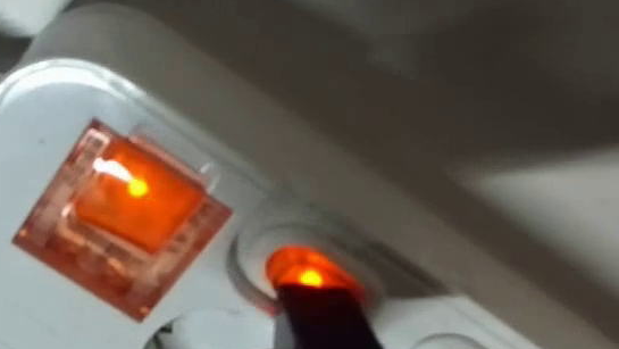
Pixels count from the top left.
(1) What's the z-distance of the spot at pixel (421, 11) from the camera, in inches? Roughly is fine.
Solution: The spot at pixel (421, 11) sits 7 in from the camera.
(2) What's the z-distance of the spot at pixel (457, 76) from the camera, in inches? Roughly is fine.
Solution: The spot at pixel (457, 76) sits 8 in from the camera.
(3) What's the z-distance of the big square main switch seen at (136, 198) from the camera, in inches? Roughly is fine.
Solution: The big square main switch seen at (136, 198) sits 6 in from the camera.
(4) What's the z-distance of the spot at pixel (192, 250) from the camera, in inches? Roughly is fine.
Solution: The spot at pixel (192, 250) sits 7 in from the camera.
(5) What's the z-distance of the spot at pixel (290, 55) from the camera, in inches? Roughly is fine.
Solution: The spot at pixel (290, 55) sits 7 in from the camera.
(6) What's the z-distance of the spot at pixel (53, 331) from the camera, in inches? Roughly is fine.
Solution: The spot at pixel (53, 331) sits 7 in from the camera.
